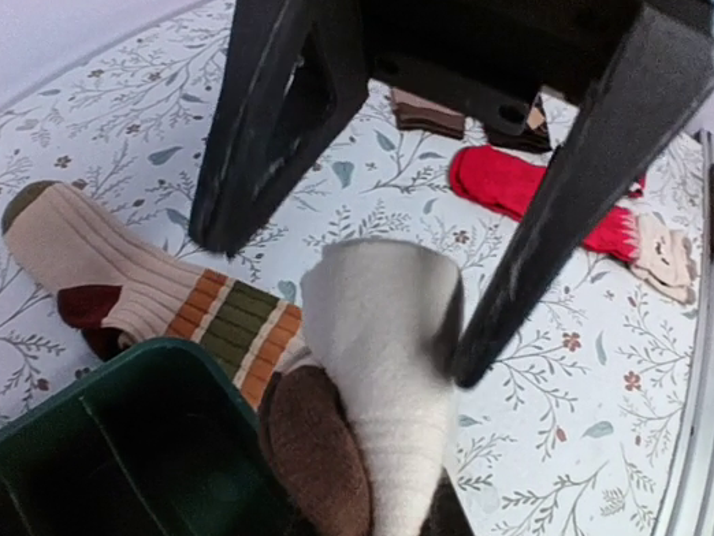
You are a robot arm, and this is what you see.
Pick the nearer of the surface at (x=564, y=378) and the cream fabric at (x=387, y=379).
the cream fabric at (x=387, y=379)
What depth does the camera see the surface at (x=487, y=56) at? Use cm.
approximately 10.8 cm
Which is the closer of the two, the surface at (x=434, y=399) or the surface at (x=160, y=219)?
the surface at (x=434, y=399)
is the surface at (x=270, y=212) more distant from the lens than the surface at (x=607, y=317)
no
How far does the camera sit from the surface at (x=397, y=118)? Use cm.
approximately 45.1 cm
